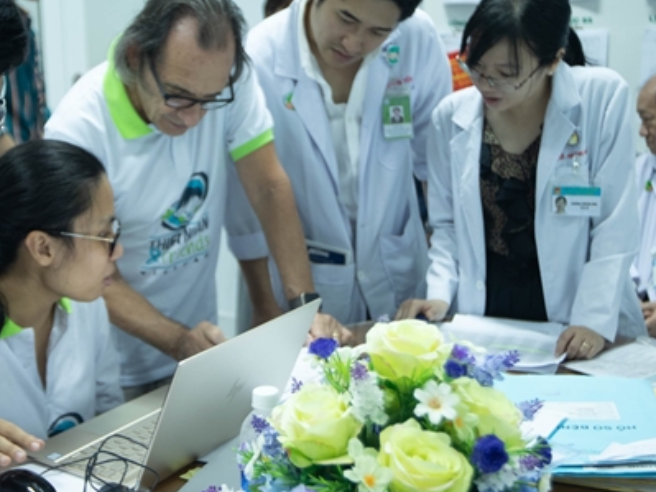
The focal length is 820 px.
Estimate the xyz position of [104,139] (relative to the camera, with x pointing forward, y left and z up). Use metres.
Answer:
(1.78, 0.50, 0.24)

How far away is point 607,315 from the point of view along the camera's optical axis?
1.90 meters

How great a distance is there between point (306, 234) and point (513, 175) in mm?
632

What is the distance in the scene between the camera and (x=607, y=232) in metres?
2.01

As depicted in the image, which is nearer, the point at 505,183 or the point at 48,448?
the point at 48,448

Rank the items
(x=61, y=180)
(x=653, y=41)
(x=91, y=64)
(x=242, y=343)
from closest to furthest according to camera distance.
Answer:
(x=242, y=343), (x=61, y=180), (x=653, y=41), (x=91, y=64)

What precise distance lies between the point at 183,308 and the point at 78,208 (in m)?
0.56

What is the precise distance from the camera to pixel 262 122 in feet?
6.72

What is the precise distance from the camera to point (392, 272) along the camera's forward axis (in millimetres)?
2392

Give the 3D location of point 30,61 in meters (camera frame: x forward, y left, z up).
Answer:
(2.79, 1.04, 0.64)

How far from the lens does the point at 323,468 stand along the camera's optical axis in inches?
32.9

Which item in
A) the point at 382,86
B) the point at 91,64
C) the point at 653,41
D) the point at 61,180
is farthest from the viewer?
the point at 91,64

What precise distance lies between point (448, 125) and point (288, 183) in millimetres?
444

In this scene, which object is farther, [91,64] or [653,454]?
[91,64]

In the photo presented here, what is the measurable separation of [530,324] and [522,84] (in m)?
0.55

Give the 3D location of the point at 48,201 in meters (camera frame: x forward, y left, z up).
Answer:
(1.49, 0.52, 0.08)

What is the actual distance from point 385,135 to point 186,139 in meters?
0.63

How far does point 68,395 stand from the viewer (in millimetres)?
1625

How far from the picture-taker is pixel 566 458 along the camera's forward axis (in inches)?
49.5

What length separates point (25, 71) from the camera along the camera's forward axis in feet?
9.04

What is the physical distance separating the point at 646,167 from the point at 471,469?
8.62ft

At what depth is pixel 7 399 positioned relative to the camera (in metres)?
1.52

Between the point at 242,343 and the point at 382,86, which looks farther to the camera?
the point at 382,86
